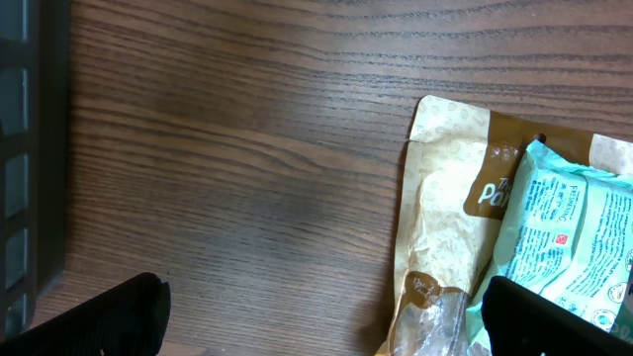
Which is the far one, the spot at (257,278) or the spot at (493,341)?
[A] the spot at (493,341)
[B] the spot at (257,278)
[B] the spot at (257,278)

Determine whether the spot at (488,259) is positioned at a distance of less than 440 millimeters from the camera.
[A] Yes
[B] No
[A] Yes

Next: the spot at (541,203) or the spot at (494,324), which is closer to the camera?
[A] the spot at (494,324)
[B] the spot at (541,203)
[A] the spot at (494,324)

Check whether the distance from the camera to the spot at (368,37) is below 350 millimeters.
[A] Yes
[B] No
[A] Yes

